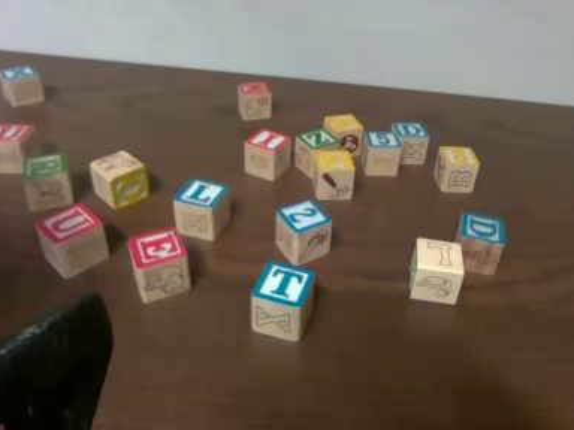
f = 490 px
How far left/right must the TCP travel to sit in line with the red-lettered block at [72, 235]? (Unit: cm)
17.4 cm left, roughly.
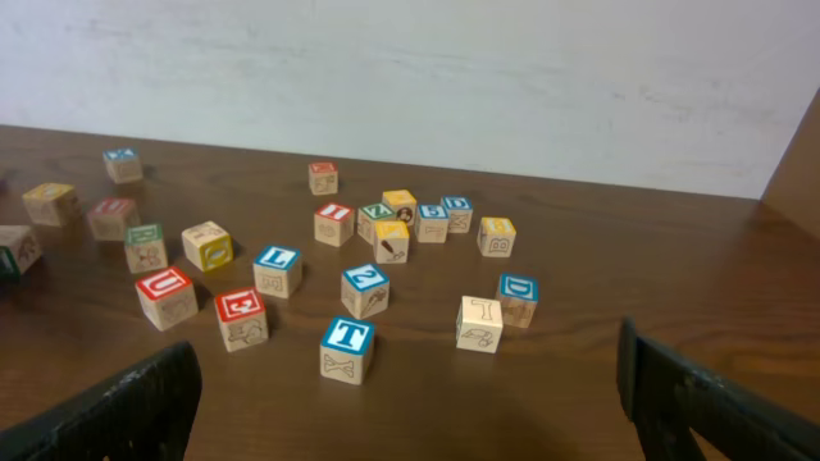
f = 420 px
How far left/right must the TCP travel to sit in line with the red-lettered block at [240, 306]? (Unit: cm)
11.9 cm left, roughly.
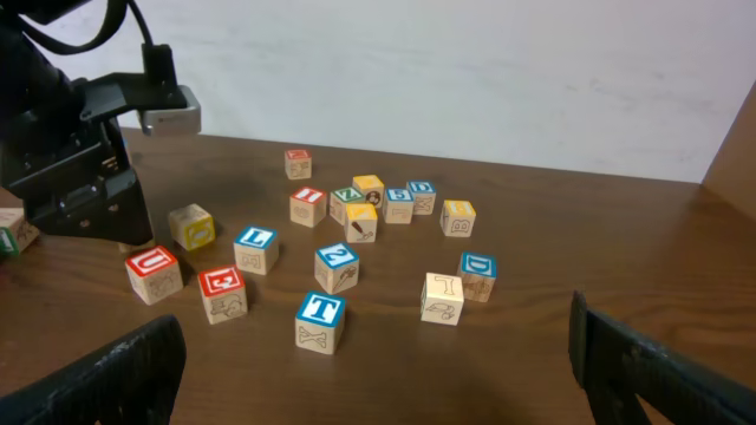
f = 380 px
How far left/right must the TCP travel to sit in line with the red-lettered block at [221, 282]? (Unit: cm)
11.9 cm left, roughly.
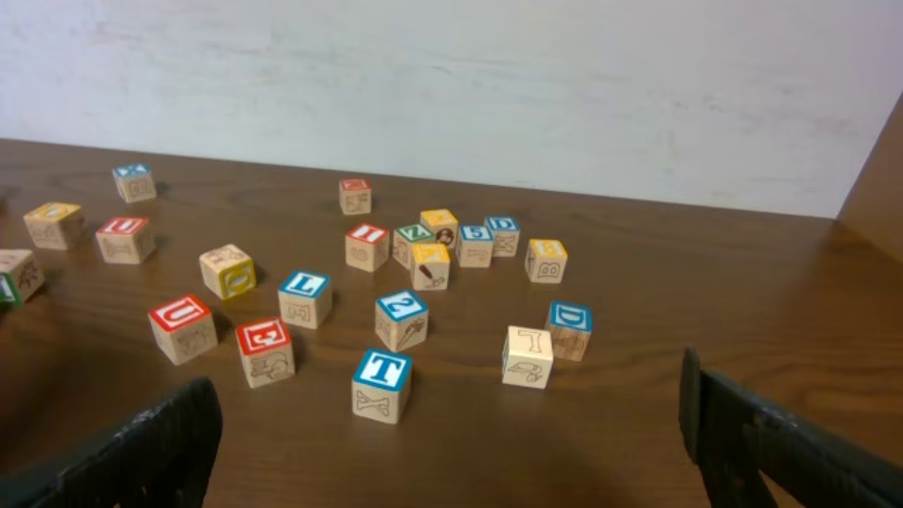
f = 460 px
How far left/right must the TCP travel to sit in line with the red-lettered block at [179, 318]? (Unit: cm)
17.9 cm left, roughly.
